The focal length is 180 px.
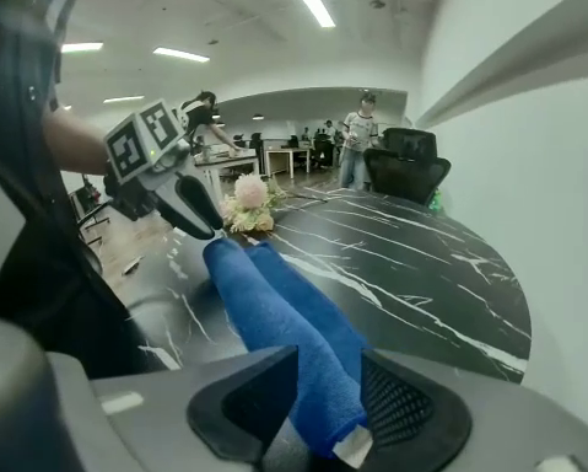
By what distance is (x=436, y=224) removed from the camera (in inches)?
16.15

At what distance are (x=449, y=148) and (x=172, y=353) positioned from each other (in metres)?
2.241

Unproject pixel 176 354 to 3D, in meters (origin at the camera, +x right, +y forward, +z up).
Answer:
(-0.130, 0.162, -0.118)

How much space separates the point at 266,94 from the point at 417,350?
547.4 centimetres

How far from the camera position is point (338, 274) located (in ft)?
0.854

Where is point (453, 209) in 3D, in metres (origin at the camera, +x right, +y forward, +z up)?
(1.260, 1.148, 0.252)

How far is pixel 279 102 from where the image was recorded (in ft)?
14.359

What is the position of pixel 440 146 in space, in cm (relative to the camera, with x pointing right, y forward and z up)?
(164.6, 166.8, 111.6)

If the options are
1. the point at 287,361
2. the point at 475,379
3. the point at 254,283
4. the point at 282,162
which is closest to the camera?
the point at 475,379

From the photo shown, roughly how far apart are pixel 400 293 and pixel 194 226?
0.298m

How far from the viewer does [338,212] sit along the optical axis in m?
0.496

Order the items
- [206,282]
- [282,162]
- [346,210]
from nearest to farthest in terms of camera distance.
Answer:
[206,282] → [346,210] → [282,162]

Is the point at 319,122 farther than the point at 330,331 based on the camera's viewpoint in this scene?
Yes

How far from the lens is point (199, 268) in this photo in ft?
0.980

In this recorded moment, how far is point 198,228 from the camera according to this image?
0.843 feet

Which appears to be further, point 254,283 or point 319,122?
point 319,122

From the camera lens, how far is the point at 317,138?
4875 mm

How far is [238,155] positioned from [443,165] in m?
2.201

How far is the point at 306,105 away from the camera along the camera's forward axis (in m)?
4.293

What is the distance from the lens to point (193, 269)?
11.69 inches

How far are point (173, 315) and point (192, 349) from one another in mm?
65

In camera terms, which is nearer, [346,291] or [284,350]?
[284,350]

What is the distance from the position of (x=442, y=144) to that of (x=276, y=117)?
4.240m
